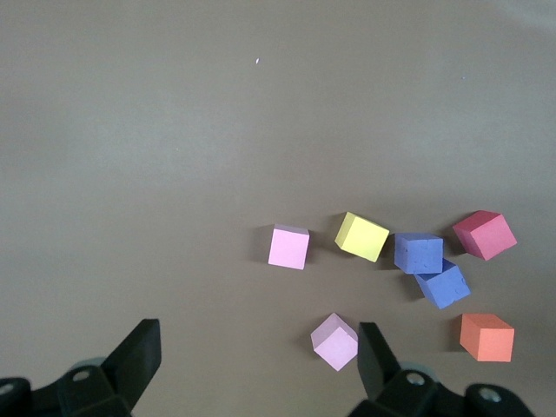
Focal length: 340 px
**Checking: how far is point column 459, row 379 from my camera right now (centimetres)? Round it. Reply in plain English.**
Point column 459, row 379 lies at roughly 66 centimetres from the camera.

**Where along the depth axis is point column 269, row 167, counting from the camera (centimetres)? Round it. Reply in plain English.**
Point column 269, row 167 has a depth from the camera of 60 centimetres.

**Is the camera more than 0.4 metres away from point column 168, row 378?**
yes

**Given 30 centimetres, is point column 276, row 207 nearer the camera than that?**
no

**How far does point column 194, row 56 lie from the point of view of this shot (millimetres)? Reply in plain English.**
The camera is separated from point column 194, row 56 by 577 millimetres.

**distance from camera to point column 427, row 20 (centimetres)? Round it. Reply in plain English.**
Point column 427, row 20 is at a depth of 57 centimetres.

